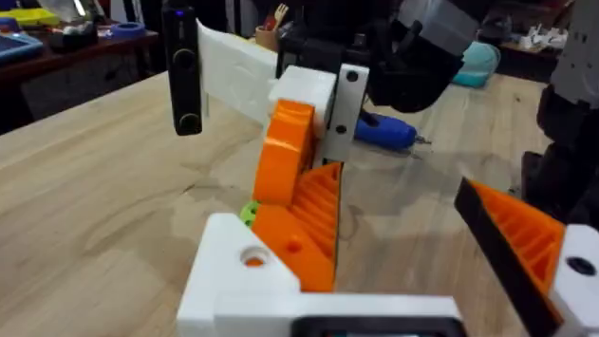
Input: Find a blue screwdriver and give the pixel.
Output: (385, 133)
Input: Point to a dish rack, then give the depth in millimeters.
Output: No dish rack in this image.
